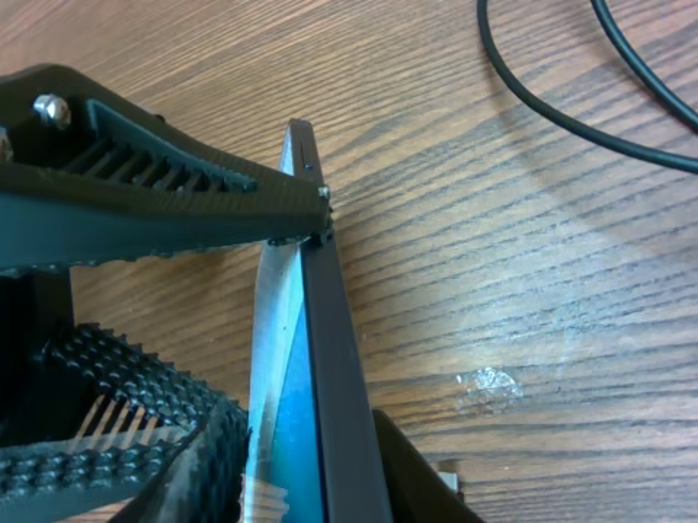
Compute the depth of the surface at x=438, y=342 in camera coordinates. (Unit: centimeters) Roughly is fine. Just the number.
21

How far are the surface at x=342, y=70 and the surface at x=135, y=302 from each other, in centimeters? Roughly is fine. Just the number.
18

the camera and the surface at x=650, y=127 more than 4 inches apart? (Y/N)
Y

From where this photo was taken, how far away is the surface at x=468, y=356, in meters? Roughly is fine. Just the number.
0.20

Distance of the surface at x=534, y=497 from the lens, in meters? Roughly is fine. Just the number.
0.18

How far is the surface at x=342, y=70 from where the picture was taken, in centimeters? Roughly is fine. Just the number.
26

